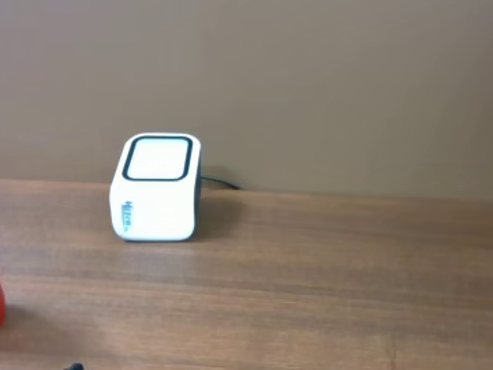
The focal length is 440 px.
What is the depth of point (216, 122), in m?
0.594
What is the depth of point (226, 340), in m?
0.359
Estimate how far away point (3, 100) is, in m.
0.587
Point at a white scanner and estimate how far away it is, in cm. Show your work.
Location: (155, 183)
Edge pixels: (111, 187), (200, 187)
Size in the image = 200 − 111 = 89 px
Real size ≈ 9.4 cm
Depth = focal length × real size / size in the image = 440 × 9.4 / 89 = 46.5 cm
